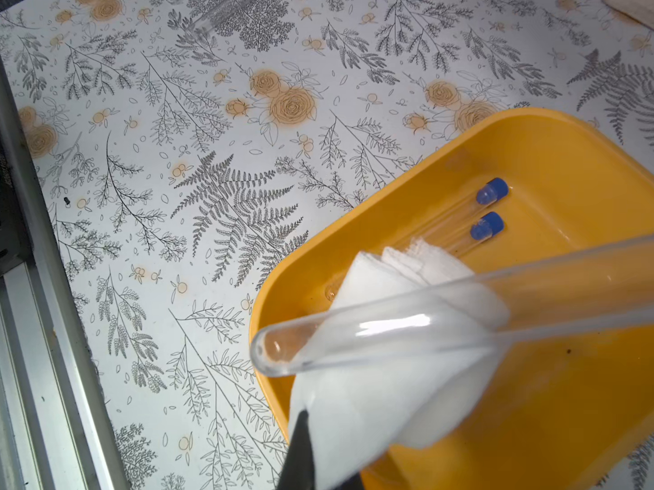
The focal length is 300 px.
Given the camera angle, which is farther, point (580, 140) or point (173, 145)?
point (173, 145)

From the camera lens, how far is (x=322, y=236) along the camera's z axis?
0.688 feet

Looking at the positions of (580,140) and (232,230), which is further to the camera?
(232,230)

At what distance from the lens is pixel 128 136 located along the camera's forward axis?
0.37 meters

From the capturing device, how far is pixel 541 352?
22.0cm

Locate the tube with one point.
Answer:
(392, 327)

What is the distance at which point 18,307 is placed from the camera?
30.0cm

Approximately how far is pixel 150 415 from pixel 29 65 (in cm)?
48.9

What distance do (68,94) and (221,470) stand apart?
47.9cm

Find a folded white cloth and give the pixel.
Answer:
(370,403)

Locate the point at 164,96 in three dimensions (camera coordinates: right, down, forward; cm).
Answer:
(-20.9, -17.7, 38.4)

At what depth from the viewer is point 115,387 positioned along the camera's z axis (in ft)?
0.85

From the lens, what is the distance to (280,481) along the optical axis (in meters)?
0.07

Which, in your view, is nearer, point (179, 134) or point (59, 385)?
point (59, 385)

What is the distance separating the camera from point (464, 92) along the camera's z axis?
32.8 cm

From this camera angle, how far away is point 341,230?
0.696 ft

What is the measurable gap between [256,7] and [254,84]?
0.12 m

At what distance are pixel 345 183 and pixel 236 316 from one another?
0.529 ft

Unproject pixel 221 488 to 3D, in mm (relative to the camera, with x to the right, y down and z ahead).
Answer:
(-81, 173, 220)
